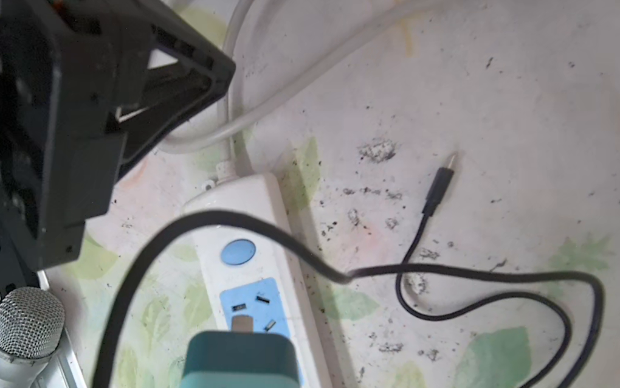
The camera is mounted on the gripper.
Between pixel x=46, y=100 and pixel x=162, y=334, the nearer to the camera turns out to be pixel x=46, y=100.
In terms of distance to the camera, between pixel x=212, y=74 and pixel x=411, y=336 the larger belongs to pixel x=411, y=336.
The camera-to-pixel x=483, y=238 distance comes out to 227 millimetres.
